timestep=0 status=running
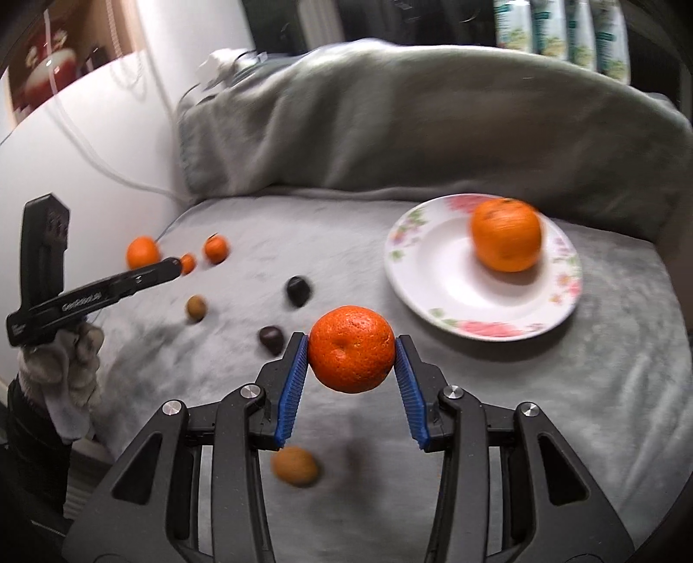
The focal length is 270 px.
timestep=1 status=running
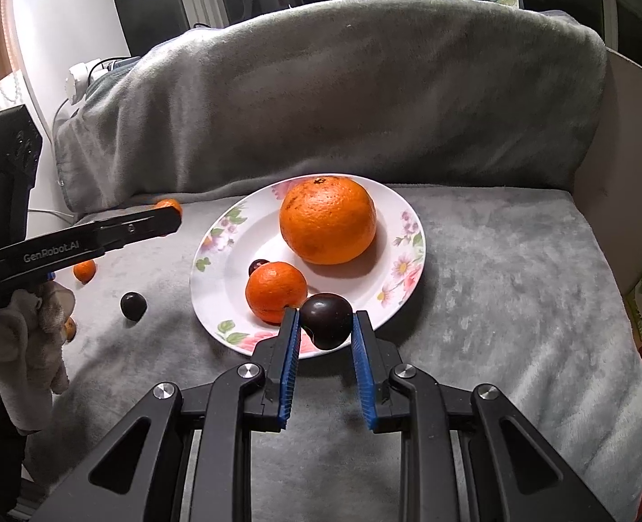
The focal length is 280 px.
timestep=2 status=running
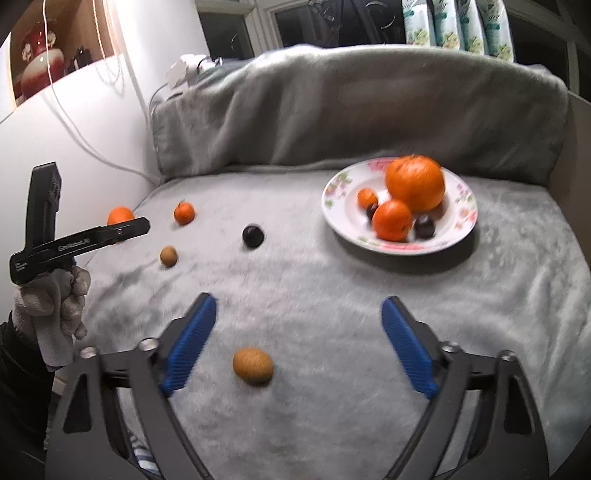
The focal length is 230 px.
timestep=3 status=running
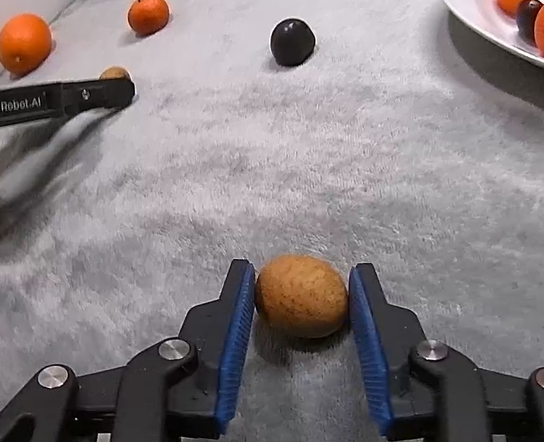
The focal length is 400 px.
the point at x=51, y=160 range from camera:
23.1 centimeters
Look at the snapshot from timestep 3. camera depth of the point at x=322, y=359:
12.2 centimeters
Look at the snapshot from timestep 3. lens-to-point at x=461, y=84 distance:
17.1 centimeters
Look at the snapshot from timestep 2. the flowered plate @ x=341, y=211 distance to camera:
25.2 centimeters
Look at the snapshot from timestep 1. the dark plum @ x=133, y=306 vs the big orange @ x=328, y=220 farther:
the dark plum
